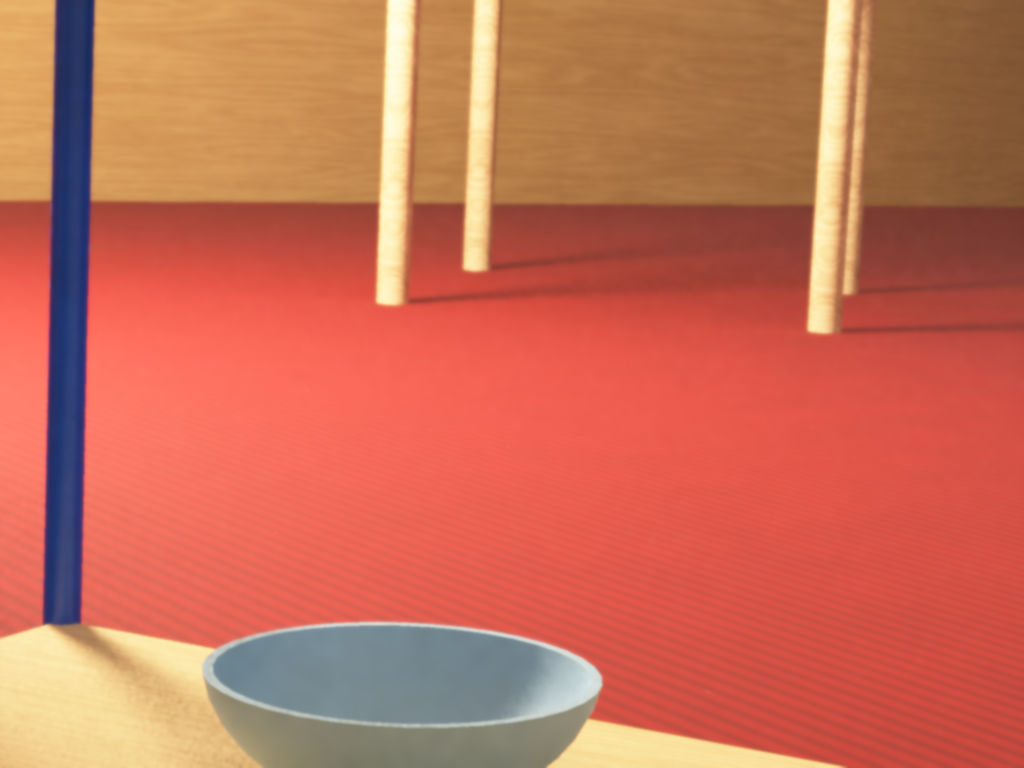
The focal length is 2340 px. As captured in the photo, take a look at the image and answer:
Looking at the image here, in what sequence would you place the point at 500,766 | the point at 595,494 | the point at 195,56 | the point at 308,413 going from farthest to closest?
the point at 195,56, the point at 308,413, the point at 595,494, the point at 500,766

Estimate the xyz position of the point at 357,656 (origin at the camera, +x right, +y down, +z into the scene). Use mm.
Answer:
(-46, 80, 690)

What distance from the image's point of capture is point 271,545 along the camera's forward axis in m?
1.027

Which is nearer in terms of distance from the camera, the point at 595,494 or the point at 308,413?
the point at 595,494

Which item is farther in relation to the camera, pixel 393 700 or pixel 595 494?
pixel 595 494

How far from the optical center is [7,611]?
88.6 centimetres

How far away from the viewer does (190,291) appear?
2.082 meters

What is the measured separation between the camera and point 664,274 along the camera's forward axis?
2.485 m

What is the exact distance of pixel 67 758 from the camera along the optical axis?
658 mm

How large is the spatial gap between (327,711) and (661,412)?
0.821 metres

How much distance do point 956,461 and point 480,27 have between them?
1.163 metres

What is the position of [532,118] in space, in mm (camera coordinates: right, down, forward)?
(32, -411, 3616)

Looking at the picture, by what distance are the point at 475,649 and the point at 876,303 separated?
163.2cm

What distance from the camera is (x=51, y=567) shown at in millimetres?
805

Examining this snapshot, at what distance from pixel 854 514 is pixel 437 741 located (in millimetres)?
605

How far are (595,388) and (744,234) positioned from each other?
1620 millimetres

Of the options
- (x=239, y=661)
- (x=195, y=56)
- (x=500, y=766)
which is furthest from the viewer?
(x=195, y=56)

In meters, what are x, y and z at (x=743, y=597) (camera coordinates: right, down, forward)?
(0.096, 0.088, 0.969)

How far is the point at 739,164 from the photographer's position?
3.865 m

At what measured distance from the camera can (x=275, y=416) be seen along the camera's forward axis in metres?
1.391

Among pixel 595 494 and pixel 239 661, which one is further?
pixel 595 494

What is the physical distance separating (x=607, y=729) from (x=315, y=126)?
108.25 inches

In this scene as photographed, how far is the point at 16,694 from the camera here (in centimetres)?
72.0
